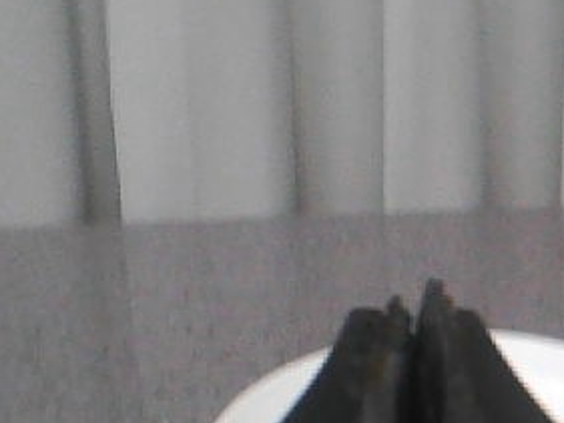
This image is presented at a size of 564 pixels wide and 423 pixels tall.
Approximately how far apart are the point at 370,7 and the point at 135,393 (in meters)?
0.36

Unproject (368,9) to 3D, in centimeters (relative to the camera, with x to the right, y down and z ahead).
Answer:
(6.2, -14.9, 71.4)

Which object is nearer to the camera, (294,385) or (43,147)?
(294,385)

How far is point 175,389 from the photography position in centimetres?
47.5

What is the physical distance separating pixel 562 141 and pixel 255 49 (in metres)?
0.24

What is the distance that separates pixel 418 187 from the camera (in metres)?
0.74

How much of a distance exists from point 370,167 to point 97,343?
28.2 centimetres

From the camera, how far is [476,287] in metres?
0.58

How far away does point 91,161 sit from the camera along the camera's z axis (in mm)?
775

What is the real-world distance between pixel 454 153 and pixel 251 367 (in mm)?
301

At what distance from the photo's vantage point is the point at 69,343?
54.1cm

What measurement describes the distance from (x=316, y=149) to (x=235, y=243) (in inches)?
4.08

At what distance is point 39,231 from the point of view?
763 mm

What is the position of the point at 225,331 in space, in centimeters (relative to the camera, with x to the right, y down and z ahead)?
(-2.9, 6.4, 53.9)

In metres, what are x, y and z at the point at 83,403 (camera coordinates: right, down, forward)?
(-0.088, 0.086, 0.469)

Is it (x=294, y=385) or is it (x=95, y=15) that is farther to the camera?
(x=95, y=15)

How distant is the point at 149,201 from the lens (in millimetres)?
759

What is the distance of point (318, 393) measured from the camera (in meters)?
0.10

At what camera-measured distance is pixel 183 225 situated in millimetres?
753

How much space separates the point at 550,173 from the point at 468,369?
0.66 m
